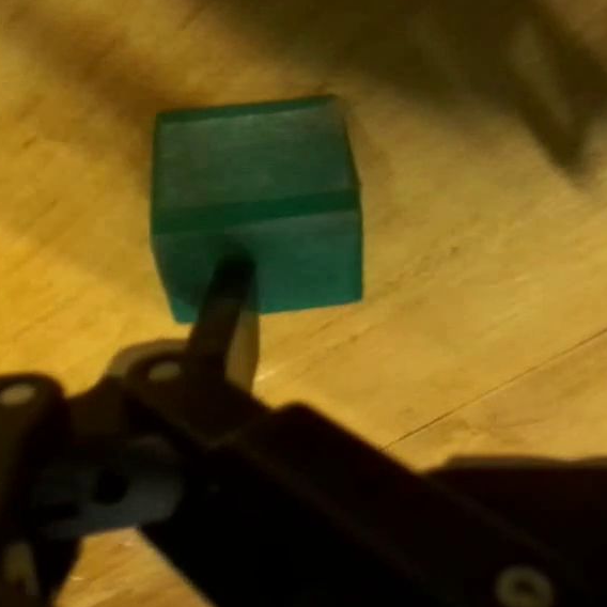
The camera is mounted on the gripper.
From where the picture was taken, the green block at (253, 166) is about 15 centimeters away.
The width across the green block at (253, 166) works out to 4 centimeters.
